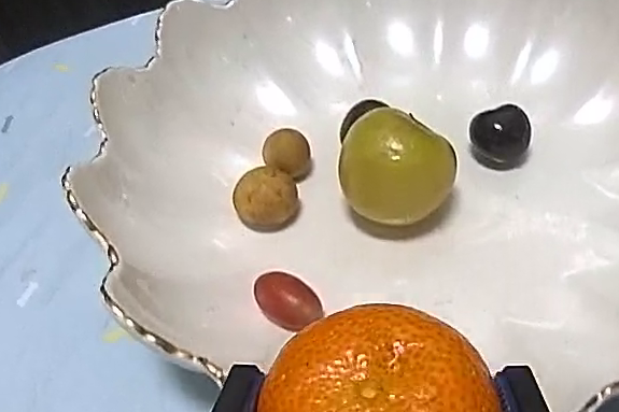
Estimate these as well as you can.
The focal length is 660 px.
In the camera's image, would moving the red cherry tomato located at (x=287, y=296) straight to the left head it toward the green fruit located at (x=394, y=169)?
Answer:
no
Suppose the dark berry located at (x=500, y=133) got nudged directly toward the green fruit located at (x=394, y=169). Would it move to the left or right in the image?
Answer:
left
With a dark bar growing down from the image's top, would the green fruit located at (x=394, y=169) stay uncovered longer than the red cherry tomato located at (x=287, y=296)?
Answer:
no
